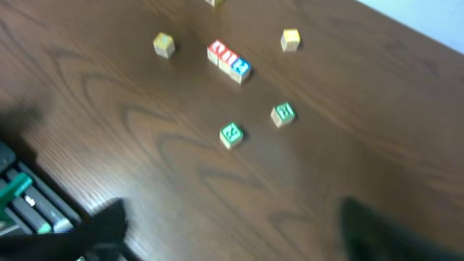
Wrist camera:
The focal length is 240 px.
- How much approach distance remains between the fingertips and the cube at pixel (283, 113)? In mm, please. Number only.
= 319
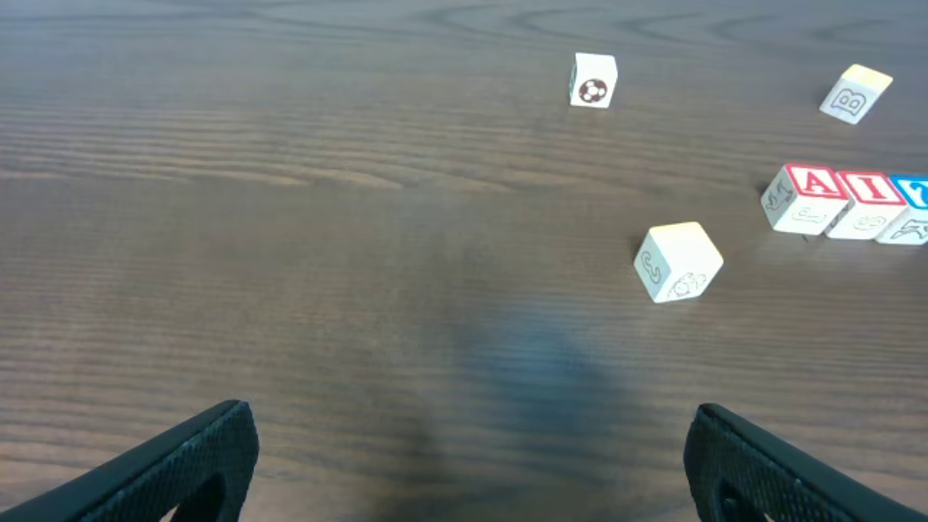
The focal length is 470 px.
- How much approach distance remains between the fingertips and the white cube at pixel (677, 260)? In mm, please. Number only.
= 144
